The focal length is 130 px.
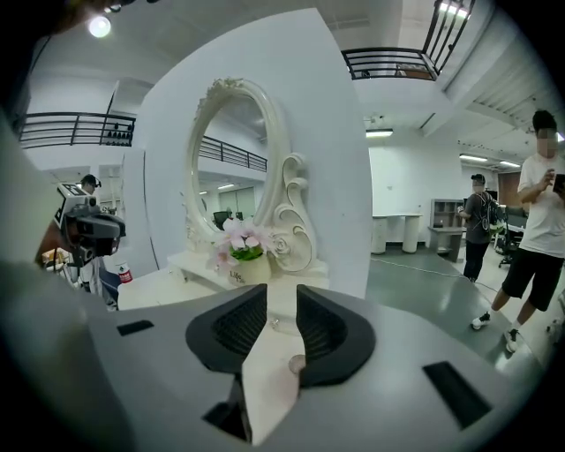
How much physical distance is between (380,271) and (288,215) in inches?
81.00

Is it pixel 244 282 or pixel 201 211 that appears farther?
pixel 201 211

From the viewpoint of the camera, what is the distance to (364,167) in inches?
11.17

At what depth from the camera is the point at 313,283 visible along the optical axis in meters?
0.33

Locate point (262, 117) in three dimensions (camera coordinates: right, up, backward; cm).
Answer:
(-6.4, 33.5, -36.1)

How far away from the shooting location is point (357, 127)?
0.27m

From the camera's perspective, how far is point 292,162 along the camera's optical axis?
311 millimetres

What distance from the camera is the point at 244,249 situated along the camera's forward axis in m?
0.28

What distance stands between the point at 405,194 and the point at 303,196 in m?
3.07

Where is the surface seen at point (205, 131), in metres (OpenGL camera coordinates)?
(-0.365, 0.428, -0.508)

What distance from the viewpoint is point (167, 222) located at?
671 mm

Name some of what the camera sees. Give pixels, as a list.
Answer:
- small container (297, 363)

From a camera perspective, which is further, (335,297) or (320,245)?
(320,245)

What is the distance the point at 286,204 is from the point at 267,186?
7.1 centimetres

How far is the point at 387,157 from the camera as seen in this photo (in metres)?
2.17

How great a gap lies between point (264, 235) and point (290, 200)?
11.0 centimetres

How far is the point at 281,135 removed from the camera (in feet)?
1.03

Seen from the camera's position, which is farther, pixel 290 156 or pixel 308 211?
pixel 308 211
